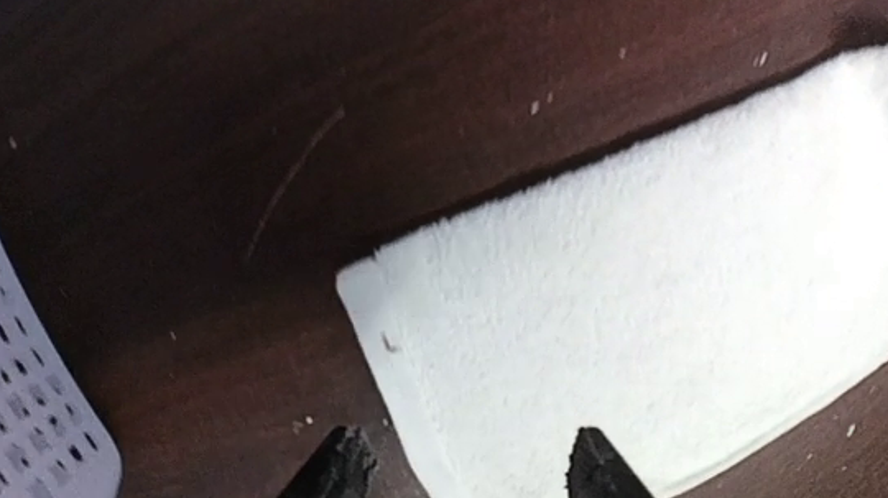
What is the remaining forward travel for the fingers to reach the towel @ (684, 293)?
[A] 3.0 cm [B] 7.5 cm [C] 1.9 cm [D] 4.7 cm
B
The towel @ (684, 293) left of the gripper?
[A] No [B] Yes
A
